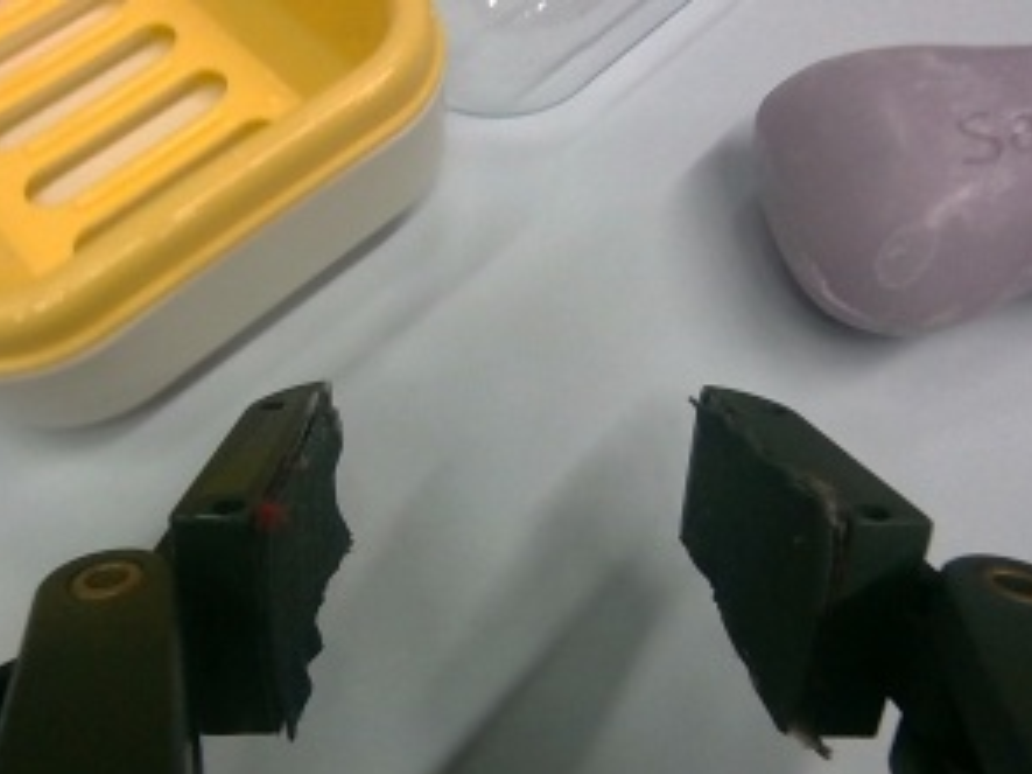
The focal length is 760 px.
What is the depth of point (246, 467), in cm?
7.9
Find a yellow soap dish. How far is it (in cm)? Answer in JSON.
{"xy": [82, 169], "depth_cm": 14.0}
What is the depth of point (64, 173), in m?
0.140
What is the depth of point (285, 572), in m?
0.076
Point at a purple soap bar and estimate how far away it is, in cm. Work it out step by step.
Position in the image: (977, 166)
Edge pixels: (966, 50), (997, 304)
Span in the image = sqrt((997 - 966)**2 + (304 - 50)**2) = 256 px
True span ~ 3.9 cm
Depth = focal length * true span / span in the image = 760 * 3.9 / 256 = 11.6 cm
